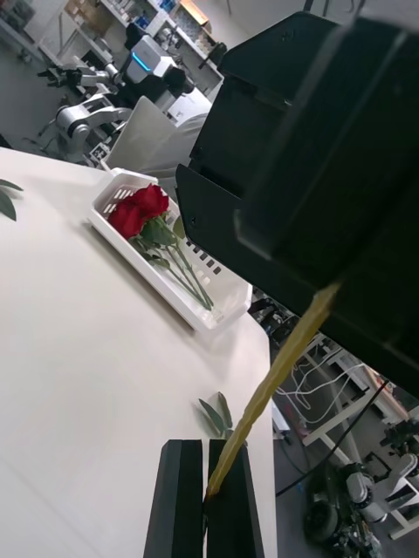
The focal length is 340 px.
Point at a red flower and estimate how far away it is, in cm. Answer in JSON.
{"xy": [128, 218], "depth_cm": 66.3}
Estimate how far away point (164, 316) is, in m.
0.628
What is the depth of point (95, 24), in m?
5.220
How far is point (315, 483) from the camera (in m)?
2.132
